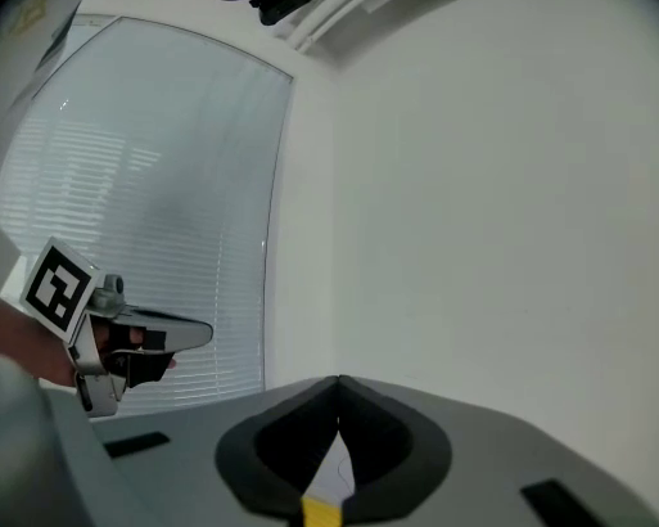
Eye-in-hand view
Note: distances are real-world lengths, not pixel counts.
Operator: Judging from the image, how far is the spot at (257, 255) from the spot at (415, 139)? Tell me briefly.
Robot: roughly 66.2 centimetres
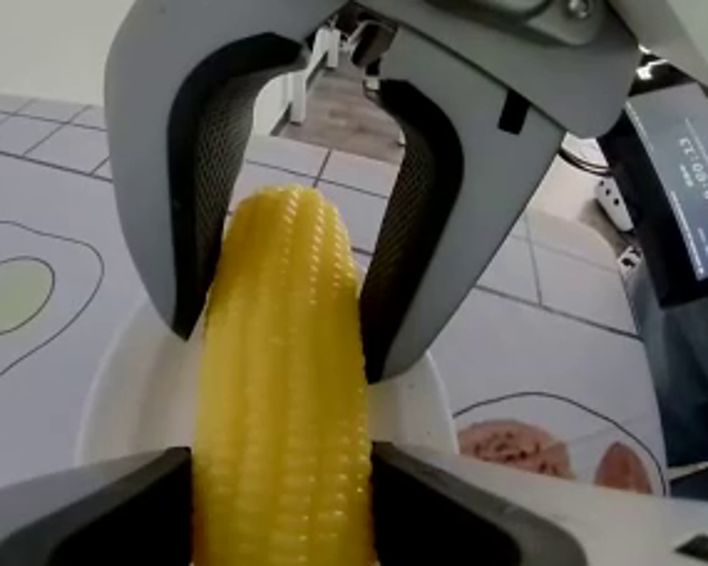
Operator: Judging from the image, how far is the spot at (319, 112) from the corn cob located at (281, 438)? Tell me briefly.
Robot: roughly 183.0 centimetres
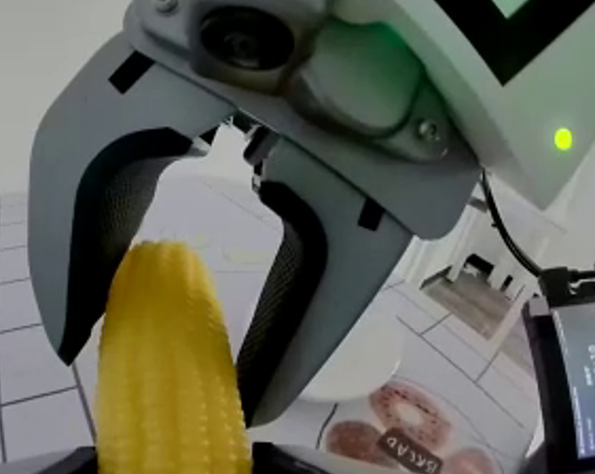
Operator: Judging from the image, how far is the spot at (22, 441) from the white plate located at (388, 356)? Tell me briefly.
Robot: roughly 25.7 centimetres
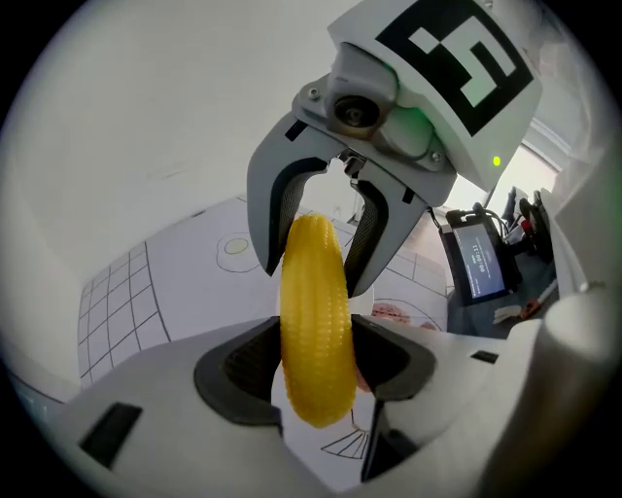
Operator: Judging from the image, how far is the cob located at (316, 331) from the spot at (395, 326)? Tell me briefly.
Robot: roughly 4.2 centimetres
